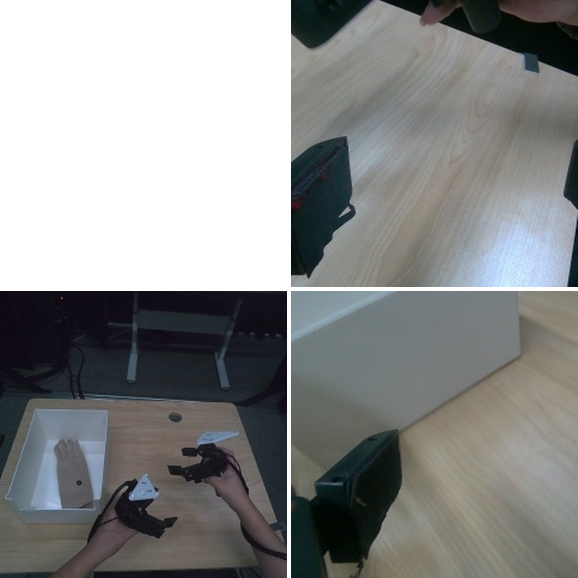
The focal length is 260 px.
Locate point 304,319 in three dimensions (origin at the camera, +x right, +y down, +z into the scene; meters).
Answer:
(-0.178, -0.161, 0.393)

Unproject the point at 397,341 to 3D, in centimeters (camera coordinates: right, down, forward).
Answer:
(-3.3, -8.6, 25.0)

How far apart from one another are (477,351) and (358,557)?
0.883ft

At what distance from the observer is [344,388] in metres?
0.254

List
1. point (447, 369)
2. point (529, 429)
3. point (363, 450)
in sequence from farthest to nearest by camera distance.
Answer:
point (447, 369), point (529, 429), point (363, 450)

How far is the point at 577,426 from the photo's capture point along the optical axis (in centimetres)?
25.0

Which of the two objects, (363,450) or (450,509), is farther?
(450,509)

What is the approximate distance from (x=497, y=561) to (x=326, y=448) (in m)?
0.199

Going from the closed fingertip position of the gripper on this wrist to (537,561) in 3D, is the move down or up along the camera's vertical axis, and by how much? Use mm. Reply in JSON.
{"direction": "down", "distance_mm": 93}

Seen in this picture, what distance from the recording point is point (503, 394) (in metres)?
0.307

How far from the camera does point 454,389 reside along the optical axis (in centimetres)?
31.9

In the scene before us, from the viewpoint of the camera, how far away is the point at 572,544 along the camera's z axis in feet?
0.623

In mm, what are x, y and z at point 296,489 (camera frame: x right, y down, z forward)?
(-147, 60, 306)

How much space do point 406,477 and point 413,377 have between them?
10.4 centimetres

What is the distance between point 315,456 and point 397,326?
0.506ft

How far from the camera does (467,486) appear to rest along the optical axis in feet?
0.820

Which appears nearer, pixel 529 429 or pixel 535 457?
pixel 535 457

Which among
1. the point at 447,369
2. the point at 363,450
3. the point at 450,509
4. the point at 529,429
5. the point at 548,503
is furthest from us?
the point at 447,369

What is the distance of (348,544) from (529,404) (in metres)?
0.259

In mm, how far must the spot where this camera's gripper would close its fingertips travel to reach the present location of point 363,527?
61

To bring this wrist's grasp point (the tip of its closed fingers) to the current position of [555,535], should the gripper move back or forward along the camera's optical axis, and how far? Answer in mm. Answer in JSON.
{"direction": "forward", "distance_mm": 88}

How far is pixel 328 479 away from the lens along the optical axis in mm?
70

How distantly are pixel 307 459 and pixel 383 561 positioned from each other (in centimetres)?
16.4

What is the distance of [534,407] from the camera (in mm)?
282

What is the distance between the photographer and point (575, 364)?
11.87 inches

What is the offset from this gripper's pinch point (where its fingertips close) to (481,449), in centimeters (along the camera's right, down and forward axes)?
(2.4, 0.9, 16.1)

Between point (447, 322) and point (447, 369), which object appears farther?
point (447, 369)
